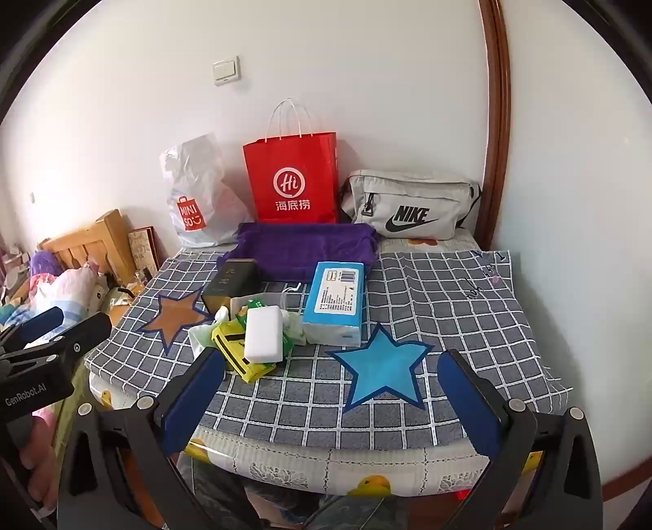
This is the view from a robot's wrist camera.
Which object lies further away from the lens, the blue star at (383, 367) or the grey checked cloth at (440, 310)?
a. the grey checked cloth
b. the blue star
a.
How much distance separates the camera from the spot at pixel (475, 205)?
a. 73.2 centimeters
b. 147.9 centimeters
a.
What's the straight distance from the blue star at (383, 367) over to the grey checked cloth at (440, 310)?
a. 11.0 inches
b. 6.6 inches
b.
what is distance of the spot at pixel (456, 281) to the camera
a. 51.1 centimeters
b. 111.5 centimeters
a.
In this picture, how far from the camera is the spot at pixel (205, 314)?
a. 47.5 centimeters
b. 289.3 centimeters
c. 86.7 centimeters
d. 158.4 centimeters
a.
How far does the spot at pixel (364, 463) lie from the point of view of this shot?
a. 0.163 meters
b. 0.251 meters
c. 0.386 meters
b.
